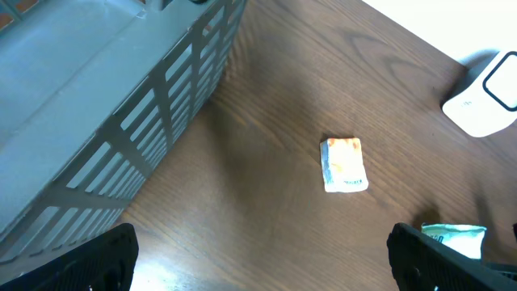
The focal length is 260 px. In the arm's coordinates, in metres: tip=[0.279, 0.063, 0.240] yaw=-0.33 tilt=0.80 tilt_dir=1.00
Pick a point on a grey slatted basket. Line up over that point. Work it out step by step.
Grey slatted basket: pixel (76, 207)
Spot straight below the gripper: (211, 233)
Gap right in the image: about -0.092 m
Gap up in the image: about 0.015 m
Image right, in the arm's axes = (cos(yaw), sin(yaw)) = (cos(-0.33), sin(-0.33)) = (0.946, -0.324)
Image up, in the arm's axes = (-sin(yaw), cos(yaw)) = (0.324, 0.946)
Move = gap right * image right + gap up * image up = -0.092 * (0.946, -0.324) + 0.015 * (0.324, 0.946) = (-0.082, 0.044) m
New position = tip + move = (0.279, 0.063) + (-0.082, 0.044) = (0.197, 0.107) m
Length of the move = sqrt((-0.082)^2 + 0.044^2) = 0.093 m
Lined up to begin with (within 0.02 m)? 0.093 >= 0.02, so no
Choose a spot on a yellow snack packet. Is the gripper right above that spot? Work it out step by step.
Yellow snack packet: pixel (345, 180)
Spot straight below the gripper: (211, 233)
Gap right in the image: about 0.176 m
Gap up in the image: about 0.071 m
Image right, in the arm's axes = (cos(yaw), sin(yaw)) = (cos(-0.33), sin(-0.33)) = (0.946, -0.324)
Image up, in the arm's axes = (-sin(yaw), cos(yaw)) = (0.324, 0.946)
Move = gap right * image right + gap up * image up = 0.176 * (0.946, -0.324) + 0.071 * (0.324, 0.946) = (0.189, 0.010) m
New position = tip + move = (0.279, 0.063) + (0.189, 0.010) = (0.468, 0.073) m
Length of the move = sqrt(0.189^2 + 0.010^2) = 0.189 m
Lined up (within 0.02 m)? 0.189 >= 0.02, so no
